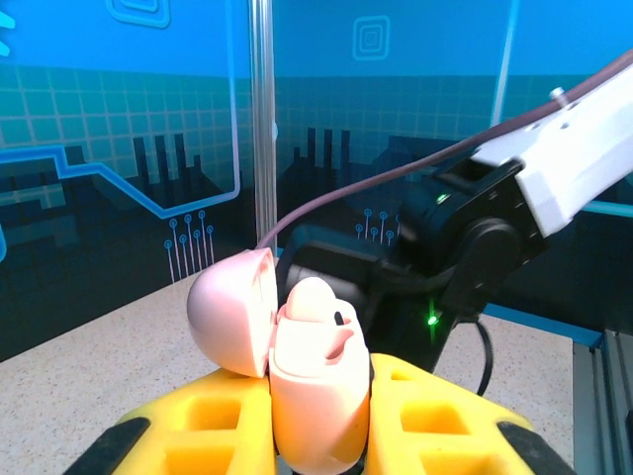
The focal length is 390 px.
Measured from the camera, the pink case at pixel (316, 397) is 6.8cm away.
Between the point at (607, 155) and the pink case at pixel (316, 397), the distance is 24.1cm.
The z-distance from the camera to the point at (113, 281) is 68.0cm.
